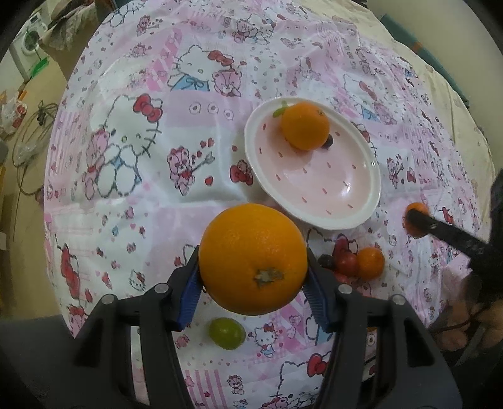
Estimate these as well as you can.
<question>If you ran a tape measure from the lens to each object, which of the large orange at (252, 249) or the small dark grape at (325, 260) would give the larger reading? Format: JSON</question>
<answer>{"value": "the small dark grape"}</answer>
<question>With sorted(objs, key=lambda o: -o.x), would the strawberry-pattern plate at (330, 188) appear after or before a detection at the image's centre column? Format: JSON</question>
<answer>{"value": "before"}</answer>
